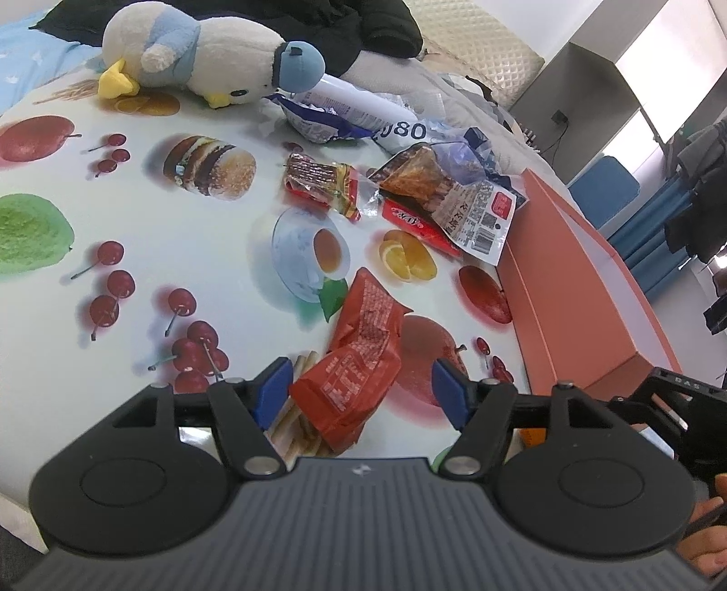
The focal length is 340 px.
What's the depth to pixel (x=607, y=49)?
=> 1121 millimeters
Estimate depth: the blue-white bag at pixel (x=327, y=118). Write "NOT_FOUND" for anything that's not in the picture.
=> 340 millimeters
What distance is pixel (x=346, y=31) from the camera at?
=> 546 millimeters
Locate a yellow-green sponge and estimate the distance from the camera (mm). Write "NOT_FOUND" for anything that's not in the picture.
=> NOT_FOUND
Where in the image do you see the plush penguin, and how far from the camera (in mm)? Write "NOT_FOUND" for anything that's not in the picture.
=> (x=205, y=50), 258 millimeters
